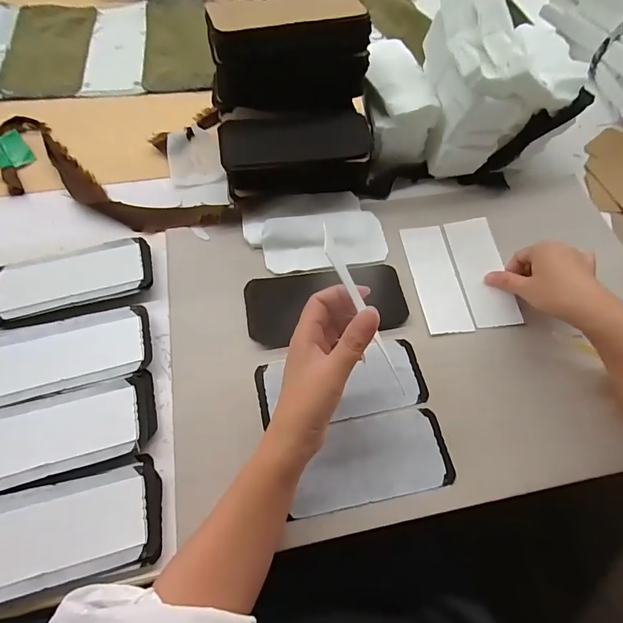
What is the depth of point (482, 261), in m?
0.470
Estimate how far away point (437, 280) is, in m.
0.474
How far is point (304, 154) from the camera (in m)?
0.476
